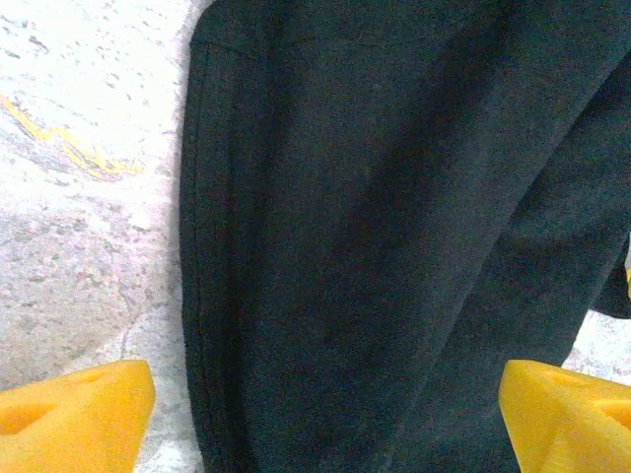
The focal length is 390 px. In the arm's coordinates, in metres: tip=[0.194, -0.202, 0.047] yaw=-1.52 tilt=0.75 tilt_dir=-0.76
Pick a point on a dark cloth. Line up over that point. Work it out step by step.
Dark cloth: pixel (375, 227)
Spot straight below the gripper: (277, 358)
Error right in the image ≈ 0.029 m
Error up in the image ≈ 0.039 m
Image right, in the arm's axes = (cos(yaw), sin(yaw)) = (cos(-1.52), sin(-1.52)) = (0.051, -0.999)
Image up, in the arm's axes = (-sin(yaw), cos(yaw)) = (0.999, 0.051)
Move = error right × image right + error up × image up = 0.029 × (0.051, -0.999) + 0.039 × (0.999, 0.051) = (0.040, -0.027) m
Target = tip + move = (0.194, -0.202) + (0.040, -0.027) = (0.234, -0.229) m
Length of the move = √(0.040² + (-0.027)²) = 0.048 m
Lined up before moving (within 0.02 m)? 0.048 ≥ 0.02, so no
